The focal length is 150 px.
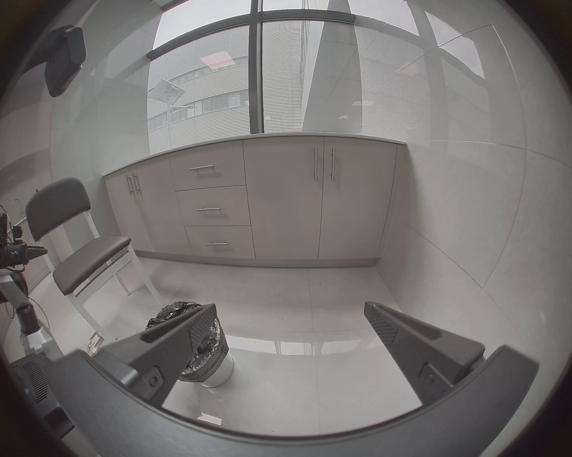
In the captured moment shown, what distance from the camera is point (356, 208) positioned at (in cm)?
76.0

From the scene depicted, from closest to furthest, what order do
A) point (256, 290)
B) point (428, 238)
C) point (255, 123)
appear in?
point (428, 238)
point (256, 290)
point (255, 123)

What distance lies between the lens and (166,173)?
2.356 feet

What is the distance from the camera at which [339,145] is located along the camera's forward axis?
2.086ft

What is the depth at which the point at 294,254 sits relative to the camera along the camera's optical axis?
2.962 ft

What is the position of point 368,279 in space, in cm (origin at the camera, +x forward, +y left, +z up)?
(87.1, -51.3, -32.0)

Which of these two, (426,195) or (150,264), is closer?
(426,195)

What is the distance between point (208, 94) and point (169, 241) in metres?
1.22

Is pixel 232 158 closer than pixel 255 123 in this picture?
Yes

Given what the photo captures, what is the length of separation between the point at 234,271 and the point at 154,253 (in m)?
0.79

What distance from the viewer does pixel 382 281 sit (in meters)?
0.85

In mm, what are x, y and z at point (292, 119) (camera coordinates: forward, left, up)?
(1014, -41, 818)

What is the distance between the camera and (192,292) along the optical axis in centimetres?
79.5

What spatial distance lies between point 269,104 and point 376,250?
1271 mm

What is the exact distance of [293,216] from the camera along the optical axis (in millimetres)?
801

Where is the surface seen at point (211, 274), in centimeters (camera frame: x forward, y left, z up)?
(95.1, 50.7, -30.9)

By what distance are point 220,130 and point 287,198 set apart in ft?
3.04

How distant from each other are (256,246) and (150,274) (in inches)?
35.12

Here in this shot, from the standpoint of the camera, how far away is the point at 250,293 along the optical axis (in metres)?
0.82

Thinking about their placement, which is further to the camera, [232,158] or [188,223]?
[188,223]

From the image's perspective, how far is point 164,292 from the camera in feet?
2.54

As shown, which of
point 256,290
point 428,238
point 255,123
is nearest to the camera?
point 428,238

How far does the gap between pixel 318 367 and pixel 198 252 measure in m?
0.94
